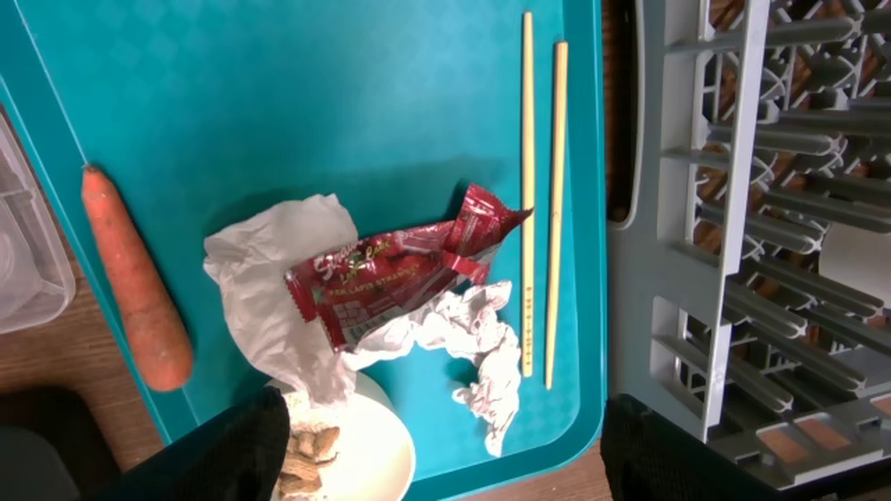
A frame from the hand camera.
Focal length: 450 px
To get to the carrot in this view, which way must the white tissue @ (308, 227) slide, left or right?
left
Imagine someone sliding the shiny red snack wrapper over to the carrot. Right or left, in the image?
left
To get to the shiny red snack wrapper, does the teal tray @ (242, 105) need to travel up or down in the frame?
down
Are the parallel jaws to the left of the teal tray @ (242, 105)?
no
